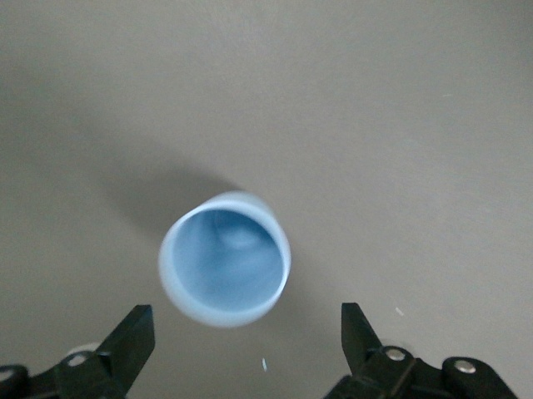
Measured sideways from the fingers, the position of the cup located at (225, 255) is 0.028 m left.
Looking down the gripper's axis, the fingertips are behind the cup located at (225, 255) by 0.118 m.
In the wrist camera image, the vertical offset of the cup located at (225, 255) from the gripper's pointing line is 0.006 m up.
